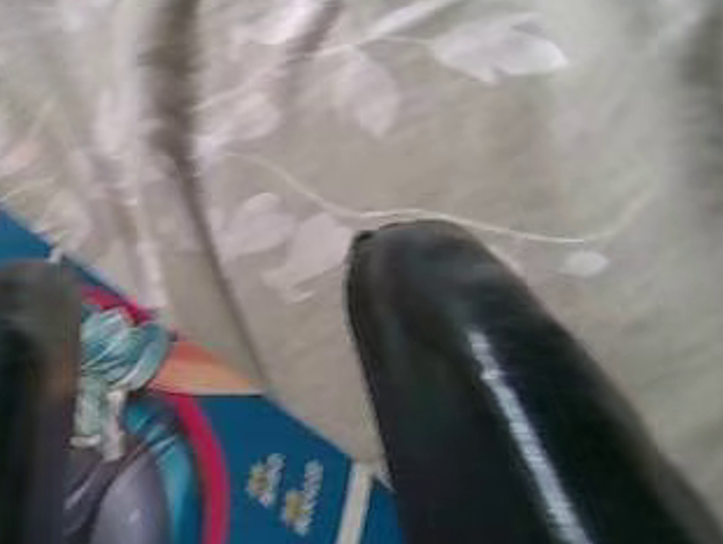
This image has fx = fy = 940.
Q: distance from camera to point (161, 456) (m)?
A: 0.227 meters
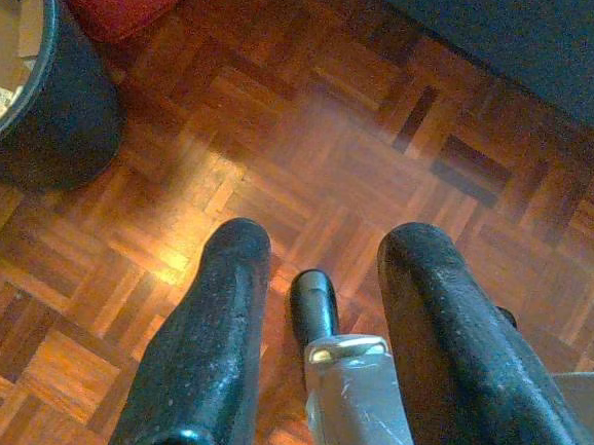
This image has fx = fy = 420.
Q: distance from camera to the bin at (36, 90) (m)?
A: 0.379 meters
